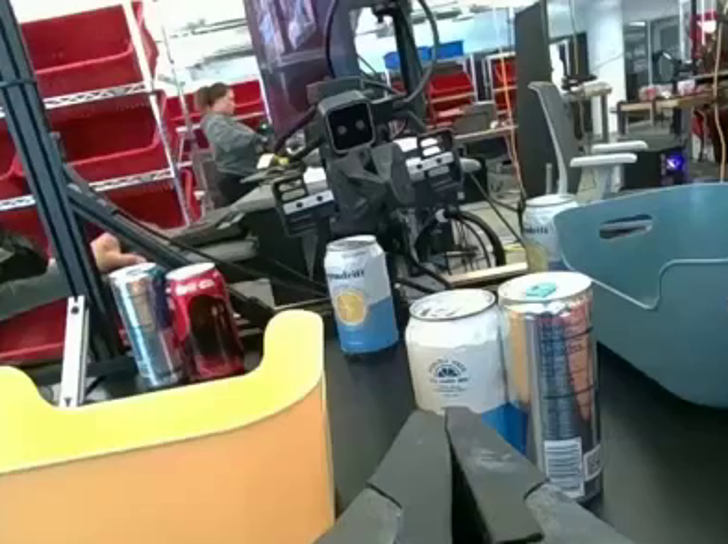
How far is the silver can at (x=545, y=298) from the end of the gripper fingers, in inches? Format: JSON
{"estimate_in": 9.4}
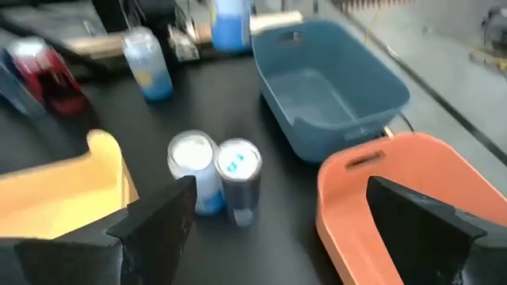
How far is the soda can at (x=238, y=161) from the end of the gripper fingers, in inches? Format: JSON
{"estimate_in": 7.2}
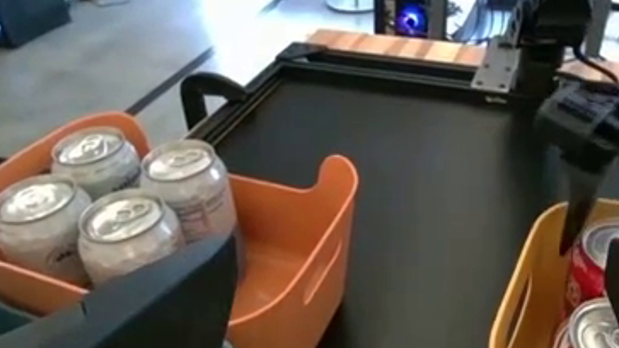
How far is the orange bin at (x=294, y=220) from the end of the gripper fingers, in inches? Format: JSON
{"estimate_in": 15.8}
